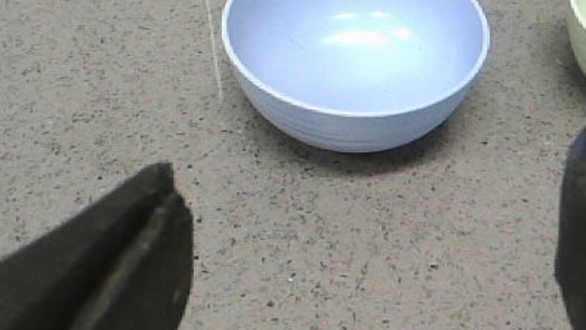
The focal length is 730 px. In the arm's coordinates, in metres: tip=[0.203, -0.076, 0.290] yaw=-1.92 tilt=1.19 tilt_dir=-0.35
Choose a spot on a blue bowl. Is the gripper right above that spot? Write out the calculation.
Blue bowl: at (357, 46)
Going straight down, the gripper lands: below the picture
Offset right in the picture: about -0.010 m
Offset up in the picture: about 0.249 m
Picture right, in the arm's axes = (cos(yaw), sin(yaw)) = (cos(-1.92), sin(-1.92)) = (-0.342, -0.940)
Picture up, in the arm's axes = (-sin(yaw), cos(yaw)) = (0.940, -0.342)
Move = offset right * picture right + offset up * picture up = -0.010 * (-0.342, -0.940) + 0.249 * (0.940, -0.342) = (0.237, -0.076) m
Target = tip + move = (0.203, -0.076) + (0.237, -0.076) = (0.440, -0.152) m
Length of the move = sqrt(0.237^2 + (-0.076)^2) = 0.249 m
Lined up (within 0.02 m)? 0.249 >= 0.02, so no
